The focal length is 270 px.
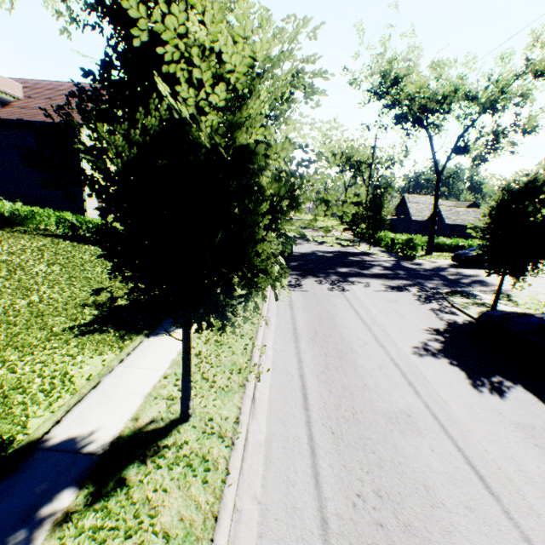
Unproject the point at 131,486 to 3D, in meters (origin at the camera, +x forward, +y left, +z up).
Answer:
(3.75, 1.94, -2.95)

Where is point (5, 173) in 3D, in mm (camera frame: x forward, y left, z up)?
(20297, 19885, 7389)

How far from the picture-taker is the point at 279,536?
346cm

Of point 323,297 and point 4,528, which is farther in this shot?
point 323,297

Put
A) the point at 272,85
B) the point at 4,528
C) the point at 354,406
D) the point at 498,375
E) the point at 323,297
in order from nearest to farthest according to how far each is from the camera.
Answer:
the point at 272,85
the point at 4,528
the point at 354,406
the point at 498,375
the point at 323,297

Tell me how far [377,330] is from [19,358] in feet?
33.1

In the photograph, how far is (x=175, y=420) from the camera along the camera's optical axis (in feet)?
16.4

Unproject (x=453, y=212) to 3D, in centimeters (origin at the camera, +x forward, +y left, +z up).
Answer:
(3725, -2474, 821)

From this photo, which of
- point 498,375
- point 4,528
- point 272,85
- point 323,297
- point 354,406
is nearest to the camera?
point 272,85

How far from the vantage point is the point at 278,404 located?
5734 mm

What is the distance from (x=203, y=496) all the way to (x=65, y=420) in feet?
9.70

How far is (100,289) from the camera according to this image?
384cm

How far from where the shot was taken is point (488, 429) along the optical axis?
5.49 meters

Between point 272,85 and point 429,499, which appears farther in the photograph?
point 429,499

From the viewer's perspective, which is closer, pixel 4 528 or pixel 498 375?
pixel 4 528

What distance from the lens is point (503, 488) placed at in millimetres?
4297

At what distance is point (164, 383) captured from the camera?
584 centimetres

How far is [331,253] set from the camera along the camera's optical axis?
25984mm

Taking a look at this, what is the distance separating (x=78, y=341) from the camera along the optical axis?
23.4ft

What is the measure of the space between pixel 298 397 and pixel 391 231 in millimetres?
54660

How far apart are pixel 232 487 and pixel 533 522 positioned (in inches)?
168

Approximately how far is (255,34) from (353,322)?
9.03 m

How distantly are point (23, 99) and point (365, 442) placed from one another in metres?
31.2
